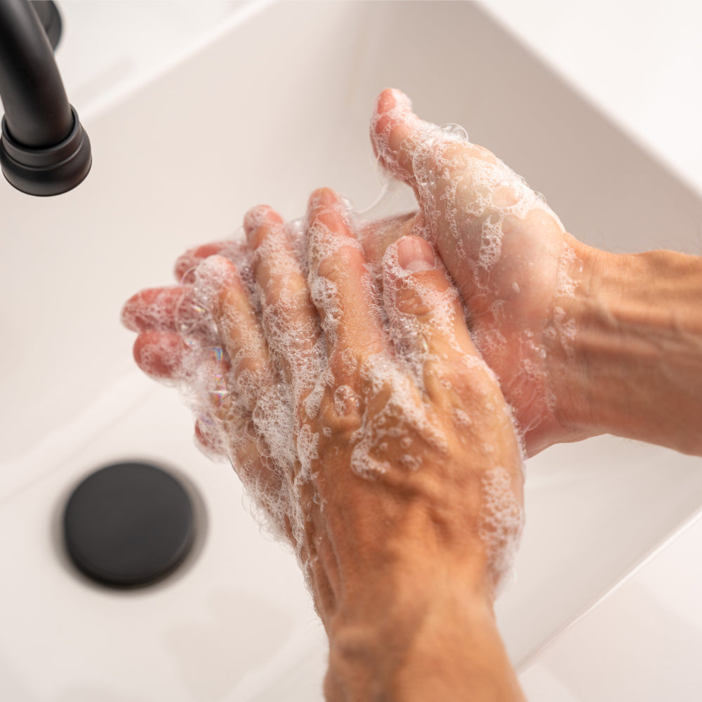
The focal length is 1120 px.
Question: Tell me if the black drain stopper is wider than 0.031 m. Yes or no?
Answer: yes

